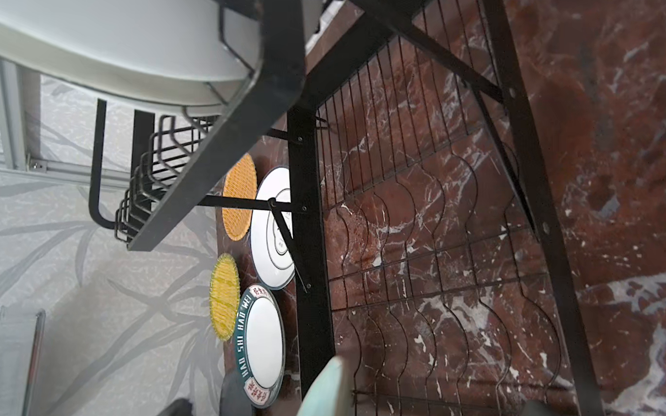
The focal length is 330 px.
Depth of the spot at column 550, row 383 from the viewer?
23.8 centimetres
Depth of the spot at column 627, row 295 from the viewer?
20.9 centimetres
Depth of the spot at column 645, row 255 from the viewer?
20.4 centimetres
